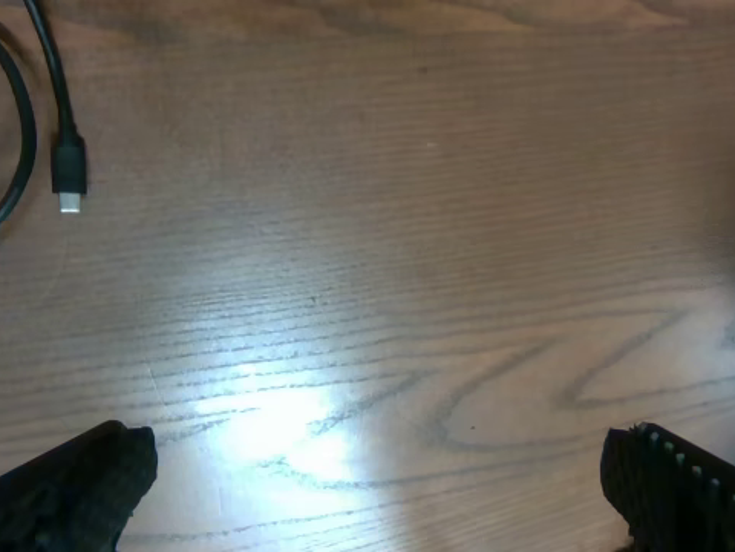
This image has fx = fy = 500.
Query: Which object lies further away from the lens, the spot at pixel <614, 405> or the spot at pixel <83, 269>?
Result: In terms of distance to the camera, between the spot at pixel <614, 405> and the spot at pixel <83, 269> the larger belongs to the spot at pixel <614, 405>.
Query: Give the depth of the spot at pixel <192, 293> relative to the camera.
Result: The distance from the camera to the spot at pixel <192, 293> comes out to 24.1 centimeters.
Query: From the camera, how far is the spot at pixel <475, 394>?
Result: The depth of the spot at pixel <475, 394> is 30.5 centimeters.
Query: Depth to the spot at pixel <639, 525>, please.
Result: From where the picture was taken, the spot at pixel <639, 525> is about 9.0 centimeters away.
